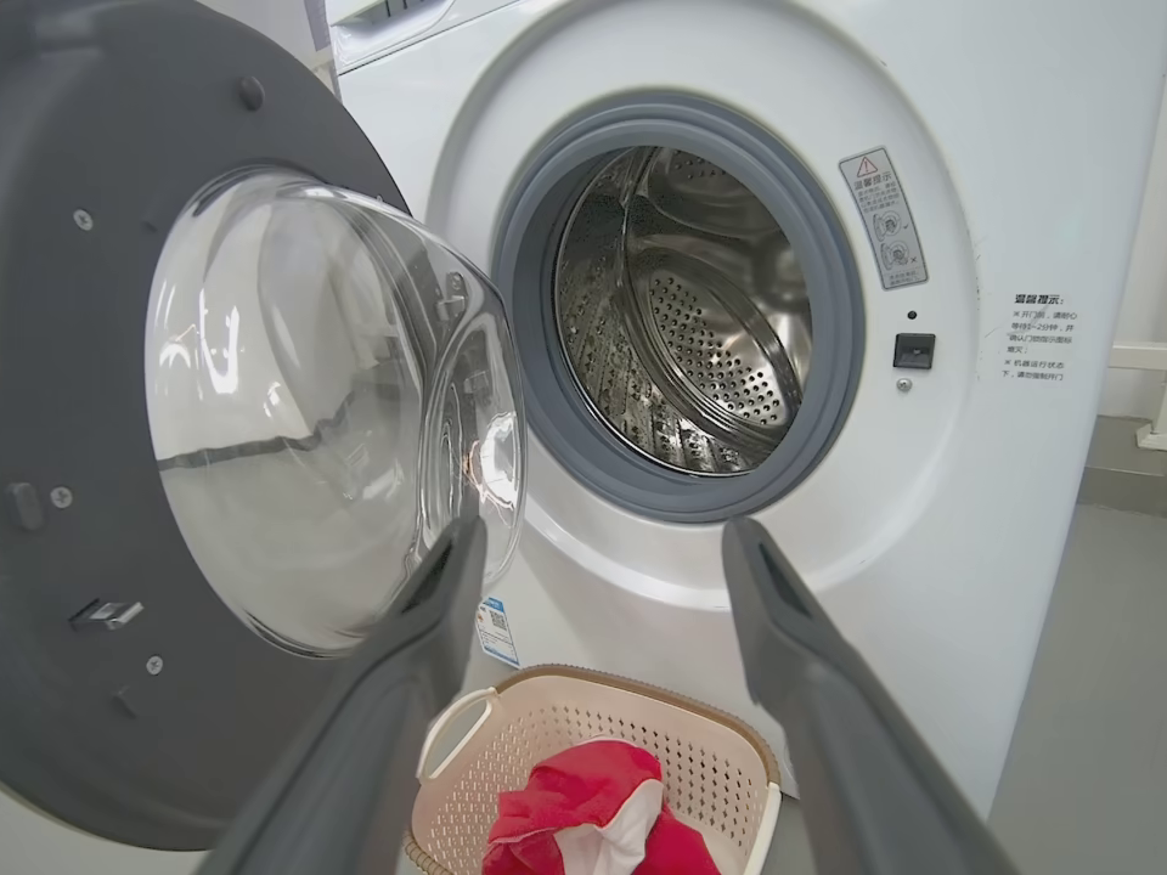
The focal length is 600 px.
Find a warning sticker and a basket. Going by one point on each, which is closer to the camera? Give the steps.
Warning sticker: at (869, 168), depth ≈ 33.4 cm
Basket: at (556, 706), depth ≈ 59.1 cm
Compare the depths: 33.4 < 59.1
Answer: warning sticker
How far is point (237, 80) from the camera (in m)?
0.284
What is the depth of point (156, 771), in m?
0.223
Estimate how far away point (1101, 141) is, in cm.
26.1
